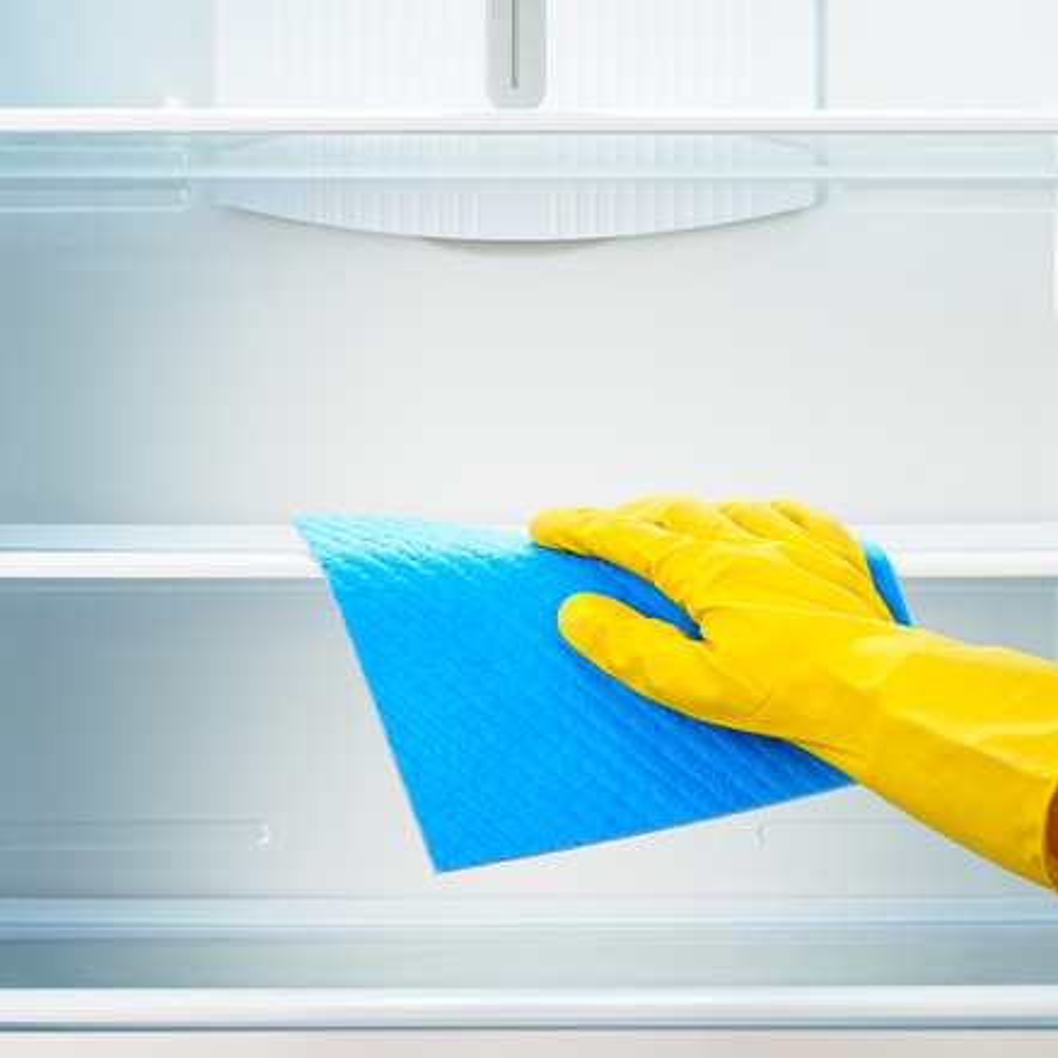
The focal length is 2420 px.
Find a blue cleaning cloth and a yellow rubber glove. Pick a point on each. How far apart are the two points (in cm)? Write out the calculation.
Blue cleaning cloth: at (532, 694), depth ≈ 73.7 cm
Yellow rubber glove: at (841, 670), depth ≈ 70.0 cm
Offset in the image plane ≈ 9.2 cm
Depth offset = 73.7 − 70.0 = 3.7 cm
Distance = √(offset in the image plane² + depth offset²) = √(9.2² + 3.7²) = 9.9 cm
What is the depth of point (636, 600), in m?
0.753
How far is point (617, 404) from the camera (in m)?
0.973
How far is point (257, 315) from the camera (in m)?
0.966
